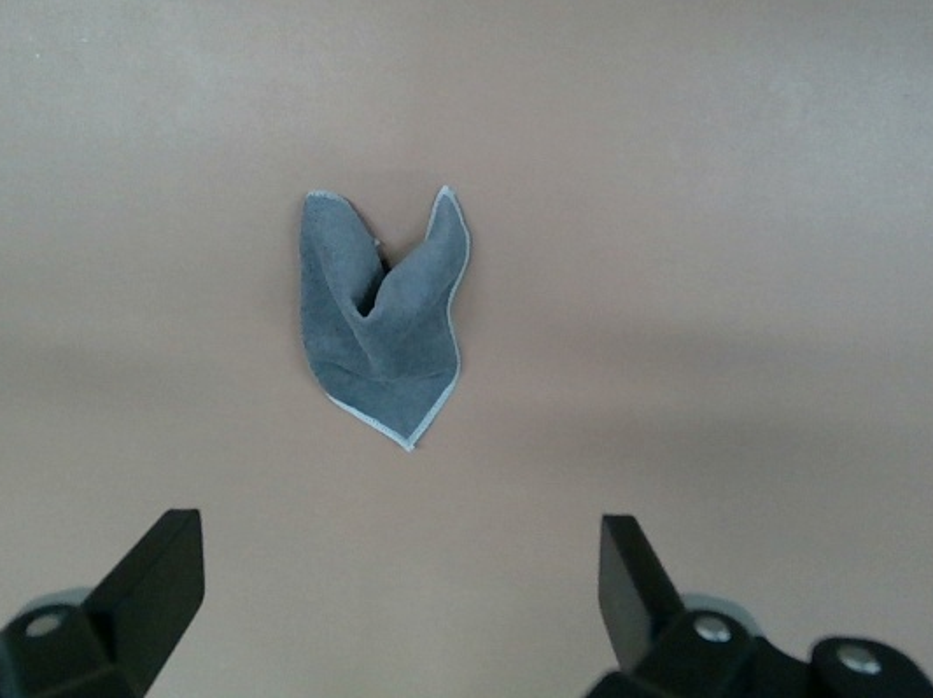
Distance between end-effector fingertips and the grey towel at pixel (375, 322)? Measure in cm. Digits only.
31
